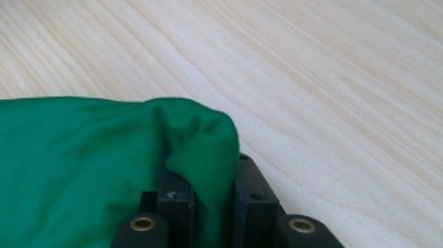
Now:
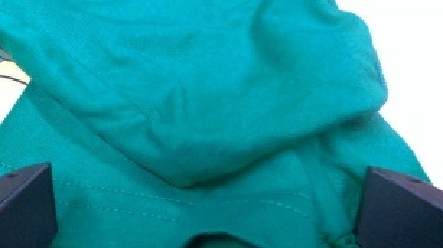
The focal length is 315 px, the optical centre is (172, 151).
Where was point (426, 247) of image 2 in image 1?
on the gripper
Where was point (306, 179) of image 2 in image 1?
out of view
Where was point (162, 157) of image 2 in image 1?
out of view
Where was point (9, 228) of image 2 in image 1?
on the gripper
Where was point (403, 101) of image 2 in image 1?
out of view
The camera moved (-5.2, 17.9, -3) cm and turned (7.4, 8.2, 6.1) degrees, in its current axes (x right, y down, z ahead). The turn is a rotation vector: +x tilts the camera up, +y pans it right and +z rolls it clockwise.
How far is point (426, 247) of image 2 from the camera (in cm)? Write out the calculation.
In image 1: it moves with the camera, so can't triangulate
Depth ≈ 6.2 cm
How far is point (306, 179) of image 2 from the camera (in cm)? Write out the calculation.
In image 1: out of view, so can't triangulate
Depth ≈ 8.1 cm
